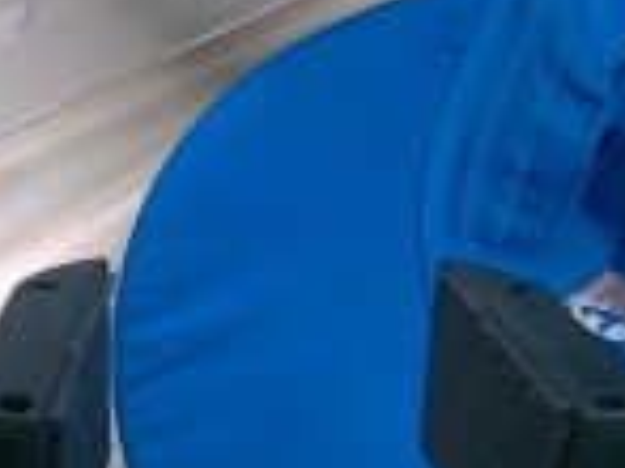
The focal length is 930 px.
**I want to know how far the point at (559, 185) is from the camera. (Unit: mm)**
The z-distance from the camera to the point at (559, 185) is 215 millimetres.

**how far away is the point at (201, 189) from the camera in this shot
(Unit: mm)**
Seen from the camera, the point at (201, 189) lies at a depth of 197 millimetres.

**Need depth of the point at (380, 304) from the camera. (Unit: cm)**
The point at (380, 304) lies at roughly 19.1 centimetres from the camera.

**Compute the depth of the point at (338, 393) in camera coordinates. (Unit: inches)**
The point at (338, 393) has a depth from the camera of 7.0 inches.

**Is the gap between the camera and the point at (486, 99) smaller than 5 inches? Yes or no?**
No

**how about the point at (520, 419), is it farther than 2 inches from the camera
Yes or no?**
Yes

